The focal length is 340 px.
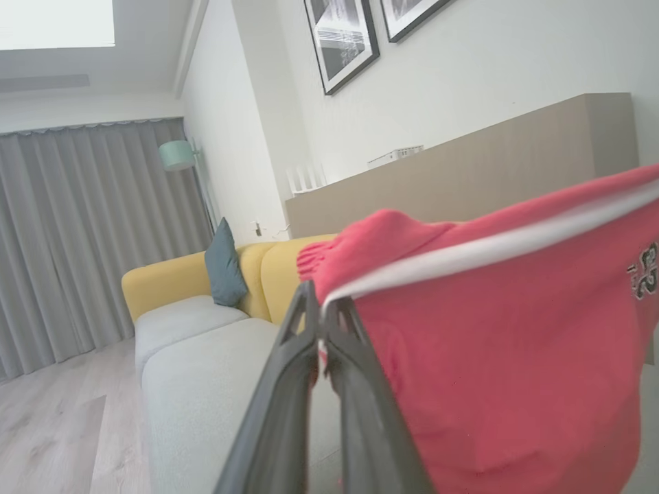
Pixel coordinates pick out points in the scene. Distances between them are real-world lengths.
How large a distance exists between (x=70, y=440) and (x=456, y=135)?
2.170m

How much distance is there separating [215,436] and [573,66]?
126.8 centimetres

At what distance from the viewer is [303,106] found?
6.728 feet

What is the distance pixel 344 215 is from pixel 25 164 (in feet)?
10.556

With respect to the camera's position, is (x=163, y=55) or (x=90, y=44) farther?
(x=163, y=55)

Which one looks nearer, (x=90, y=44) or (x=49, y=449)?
(x=49, y=449)

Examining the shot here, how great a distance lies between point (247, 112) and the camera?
2.093m

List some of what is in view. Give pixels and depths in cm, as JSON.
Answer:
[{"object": "lamp", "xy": [178, 155], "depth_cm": 301.6}, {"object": "teal cushion", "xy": [224, 264], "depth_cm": 187.6}]

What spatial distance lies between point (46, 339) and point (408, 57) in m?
3.643

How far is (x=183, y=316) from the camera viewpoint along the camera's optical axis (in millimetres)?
1938

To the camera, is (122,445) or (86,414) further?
(86,414)

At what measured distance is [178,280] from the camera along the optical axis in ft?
8.616

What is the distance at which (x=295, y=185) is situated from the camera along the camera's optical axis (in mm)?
2011

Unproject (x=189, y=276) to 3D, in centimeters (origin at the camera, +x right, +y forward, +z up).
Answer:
(-113.0, 265.6, -24.1)

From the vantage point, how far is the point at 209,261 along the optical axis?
2076 millimetres

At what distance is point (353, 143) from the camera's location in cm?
175.2

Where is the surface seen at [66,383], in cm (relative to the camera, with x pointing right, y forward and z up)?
(-191.9, 229.0, -99.7)

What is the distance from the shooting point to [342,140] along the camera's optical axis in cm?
181.6
